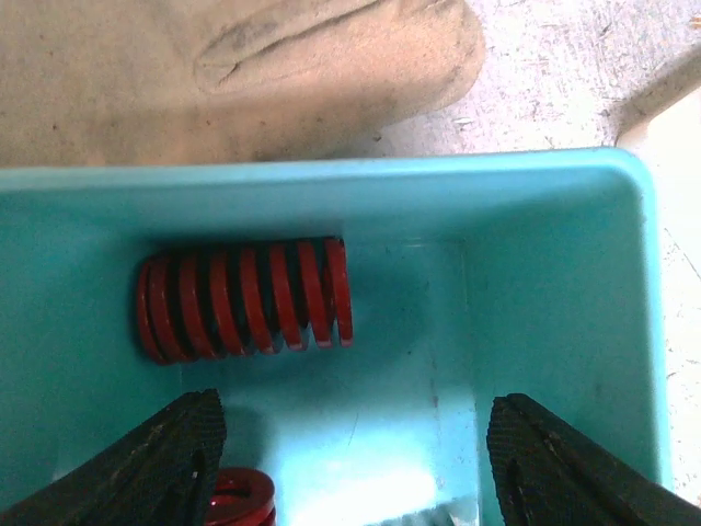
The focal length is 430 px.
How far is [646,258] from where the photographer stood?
0.07 meters

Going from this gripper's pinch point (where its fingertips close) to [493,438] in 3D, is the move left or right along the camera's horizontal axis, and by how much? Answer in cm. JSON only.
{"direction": "right", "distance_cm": 3.0}

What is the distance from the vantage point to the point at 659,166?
0.14m

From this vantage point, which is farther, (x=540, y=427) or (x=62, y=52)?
(x=62, y=52)

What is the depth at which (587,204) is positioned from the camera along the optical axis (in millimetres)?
80

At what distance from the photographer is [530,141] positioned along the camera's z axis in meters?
0.14

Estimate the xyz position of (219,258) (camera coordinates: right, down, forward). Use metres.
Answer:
(-0.035, -0.003, 0.108)

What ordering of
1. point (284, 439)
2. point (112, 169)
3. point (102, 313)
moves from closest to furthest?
point (112, 169) < point (102, 313) < point (284, 439)

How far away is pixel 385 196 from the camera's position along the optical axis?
0.08 metres

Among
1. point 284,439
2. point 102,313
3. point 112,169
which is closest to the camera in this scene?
point 112,169

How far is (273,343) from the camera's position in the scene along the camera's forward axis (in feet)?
0.36

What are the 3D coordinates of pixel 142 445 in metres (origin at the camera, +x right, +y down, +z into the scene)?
(-0.033, 0.027, 0.065)

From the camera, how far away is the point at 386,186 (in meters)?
0.07

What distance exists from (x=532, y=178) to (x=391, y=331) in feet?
0.25

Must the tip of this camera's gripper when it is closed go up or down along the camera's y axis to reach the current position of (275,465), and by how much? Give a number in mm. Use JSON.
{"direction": "down", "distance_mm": 27}

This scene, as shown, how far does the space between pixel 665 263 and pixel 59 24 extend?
0.20 metres

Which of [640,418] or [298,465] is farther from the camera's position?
[298,465]

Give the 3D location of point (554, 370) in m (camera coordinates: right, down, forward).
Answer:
(0.044, 0.023, 0.095)

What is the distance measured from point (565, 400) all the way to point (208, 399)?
76mm

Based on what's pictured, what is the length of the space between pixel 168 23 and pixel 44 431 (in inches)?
3.85

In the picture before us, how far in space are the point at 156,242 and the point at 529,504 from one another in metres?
0.10

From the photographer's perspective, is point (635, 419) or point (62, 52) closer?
point (635, 419)

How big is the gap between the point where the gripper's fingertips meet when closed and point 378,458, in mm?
47

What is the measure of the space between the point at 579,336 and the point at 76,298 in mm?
101

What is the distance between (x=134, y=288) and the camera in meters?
0.10

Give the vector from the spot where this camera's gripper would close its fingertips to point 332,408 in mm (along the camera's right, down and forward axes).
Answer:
(-8, 10, 37)

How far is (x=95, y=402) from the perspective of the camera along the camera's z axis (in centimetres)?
8.9
